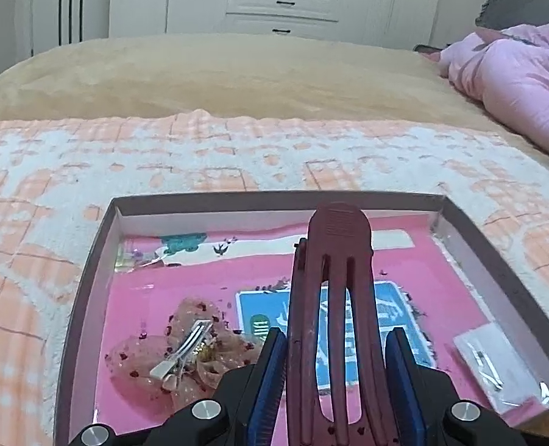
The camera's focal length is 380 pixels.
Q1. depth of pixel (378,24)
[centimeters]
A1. 244.0 cm

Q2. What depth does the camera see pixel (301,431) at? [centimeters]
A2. 9.4 cm

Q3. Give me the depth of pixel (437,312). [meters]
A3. 0.258 m

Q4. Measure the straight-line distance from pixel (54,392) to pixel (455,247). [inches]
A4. 13.3 in

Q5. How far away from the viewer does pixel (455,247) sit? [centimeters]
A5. 31.5 cm

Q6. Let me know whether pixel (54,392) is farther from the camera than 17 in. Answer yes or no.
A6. no

